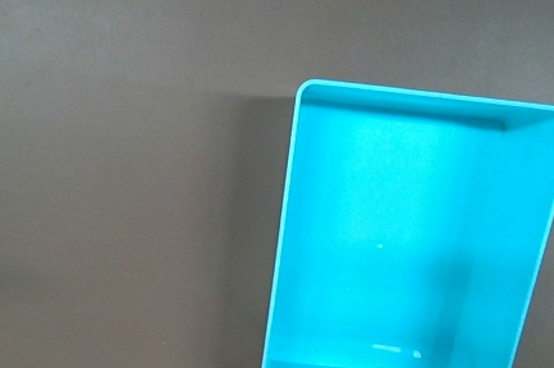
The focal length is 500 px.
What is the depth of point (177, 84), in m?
0.509
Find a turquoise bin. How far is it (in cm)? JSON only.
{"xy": [420, 202], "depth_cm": 53.6}
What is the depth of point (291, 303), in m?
0.569
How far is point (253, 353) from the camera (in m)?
0.588
